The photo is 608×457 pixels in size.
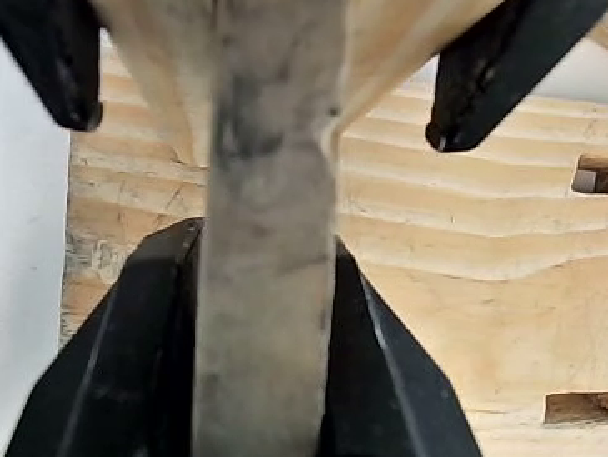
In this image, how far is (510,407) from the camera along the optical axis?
155mm

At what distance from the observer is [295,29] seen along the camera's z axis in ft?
0.179

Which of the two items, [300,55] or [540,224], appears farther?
[540,224]

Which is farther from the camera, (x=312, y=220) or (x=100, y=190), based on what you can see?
(x=100, y=190)

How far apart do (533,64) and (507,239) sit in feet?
0.281

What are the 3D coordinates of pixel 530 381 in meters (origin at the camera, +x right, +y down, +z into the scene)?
(0.063, 0.043, 0.155)

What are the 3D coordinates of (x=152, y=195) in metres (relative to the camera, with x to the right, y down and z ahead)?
(-0.039, -0.008, 0.127)

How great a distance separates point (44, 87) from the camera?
6.6 cm

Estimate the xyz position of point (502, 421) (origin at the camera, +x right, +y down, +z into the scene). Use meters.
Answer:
(0.055, 0.055, 0.155)

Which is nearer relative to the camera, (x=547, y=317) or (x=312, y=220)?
(x=312, y=220)

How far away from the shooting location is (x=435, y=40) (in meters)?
0.075

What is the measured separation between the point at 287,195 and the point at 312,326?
0.014 m

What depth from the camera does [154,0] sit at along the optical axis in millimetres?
62

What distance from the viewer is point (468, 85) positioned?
7.8 cm

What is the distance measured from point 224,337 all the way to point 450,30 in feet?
0.169

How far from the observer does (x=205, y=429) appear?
5.5cm

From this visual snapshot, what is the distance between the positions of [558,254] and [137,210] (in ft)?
0.388

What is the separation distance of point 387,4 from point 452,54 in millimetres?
19

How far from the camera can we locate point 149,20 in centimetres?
6.7

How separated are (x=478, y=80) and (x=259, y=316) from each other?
0.047 metres

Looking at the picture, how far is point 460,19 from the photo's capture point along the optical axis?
0.070 metres
